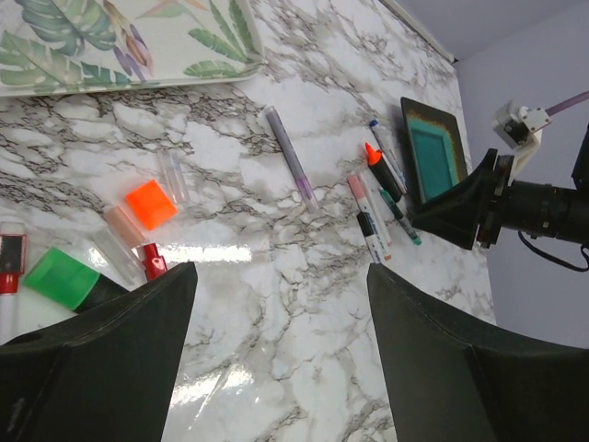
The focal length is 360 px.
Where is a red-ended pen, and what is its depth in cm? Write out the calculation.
Location: (377, 165)
Endpoints: (366, 142), (396, 201)
Apparent span = √((396 − 366)² + (201 − 142)²) = 66 px
True span ≈ 9.7 cm
Depth = focal length × true span / apparent span = 360 × 9.7 / 66 = 52.9 cm
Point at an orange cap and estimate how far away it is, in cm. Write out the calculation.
Location: (148, 202)
Endpoints: (138, 188), (163, 222)
Apparent span = √((163 − 138)² + (222 − 188)²) = 42 px
True span ≈ 3.0 cm
Depth = focal length × true span / apparent span = 360 × 3.0 / 42 = 25.7 cm
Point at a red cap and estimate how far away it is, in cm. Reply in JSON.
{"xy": [154, 262], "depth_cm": 25.9}
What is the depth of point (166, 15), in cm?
30.6
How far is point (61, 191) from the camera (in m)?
0.23
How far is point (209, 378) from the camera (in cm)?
28.5
